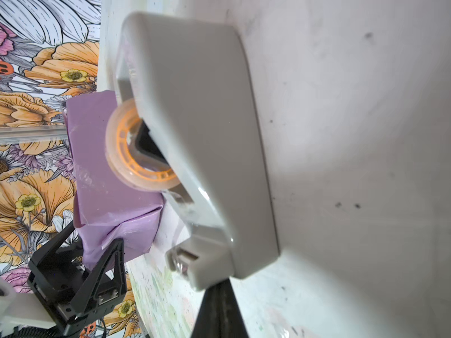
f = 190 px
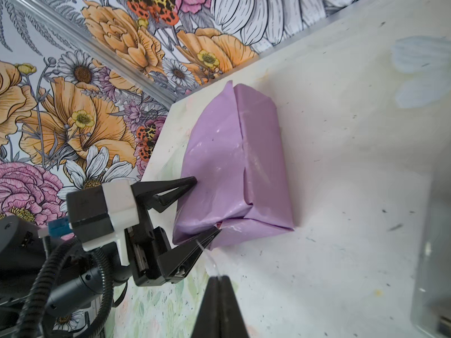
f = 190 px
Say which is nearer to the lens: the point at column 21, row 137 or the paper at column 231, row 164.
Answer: Closer: the paper at column 231, row 164
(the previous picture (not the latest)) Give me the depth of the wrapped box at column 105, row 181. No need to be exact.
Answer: 0.19 m or so.
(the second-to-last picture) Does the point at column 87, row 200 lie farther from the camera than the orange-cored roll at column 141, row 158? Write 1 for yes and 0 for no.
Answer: 1
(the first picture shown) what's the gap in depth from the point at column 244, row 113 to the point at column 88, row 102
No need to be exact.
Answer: Something like 0.14 m.
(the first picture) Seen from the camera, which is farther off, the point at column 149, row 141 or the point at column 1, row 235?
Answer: The point at column 1, row 235.
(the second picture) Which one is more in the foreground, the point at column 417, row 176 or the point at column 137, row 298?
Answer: The point at column 417, row 176 is closest.
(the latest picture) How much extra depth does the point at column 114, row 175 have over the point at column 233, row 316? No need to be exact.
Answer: The point at column 114, row 175 is farther by 0.67 m.
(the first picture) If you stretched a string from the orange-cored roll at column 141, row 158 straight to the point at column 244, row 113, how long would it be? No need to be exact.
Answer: About 0.05 m, straight-line.
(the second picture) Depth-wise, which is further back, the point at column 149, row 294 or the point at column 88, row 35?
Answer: The point at column 88, row 35 lies farther out.
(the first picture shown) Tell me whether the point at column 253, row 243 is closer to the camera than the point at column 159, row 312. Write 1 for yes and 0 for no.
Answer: 1
